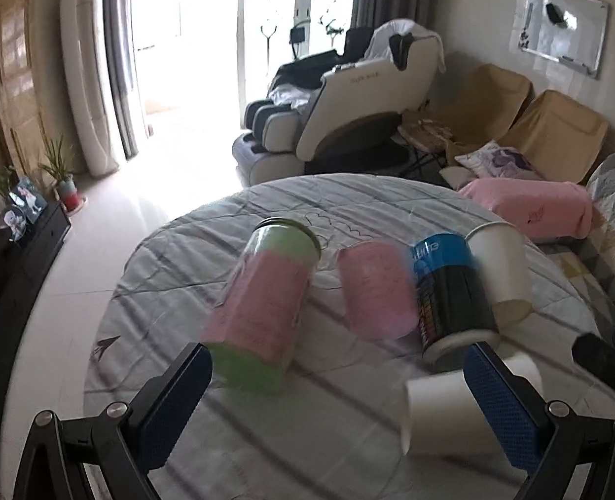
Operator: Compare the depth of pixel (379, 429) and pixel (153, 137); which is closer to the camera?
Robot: Pixel (379, 429)
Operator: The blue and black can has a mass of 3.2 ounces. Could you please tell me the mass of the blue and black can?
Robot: 3.2 ounces
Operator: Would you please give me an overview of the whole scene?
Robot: A round surface covered with a grey-striped quilted cloth holds a pink and green cylinder, a pink cup-like item, a blue and black can, and two white cups, one of them lying on its side. The two jaws of a gripper are visible at the bottom of the view. Behind the table are a massage chair, tan folding-style chairs, a bright glass doorway and a potted plant.
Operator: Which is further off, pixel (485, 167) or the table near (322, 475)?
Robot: Pixel (485, 167)
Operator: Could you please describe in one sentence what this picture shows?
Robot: A gripper reaches toward a round, cloth-covered table holding several cups and cylindrical containers in a living room.
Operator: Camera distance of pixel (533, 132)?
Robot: 45.0 inches
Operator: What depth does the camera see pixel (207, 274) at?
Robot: 11.7 inches
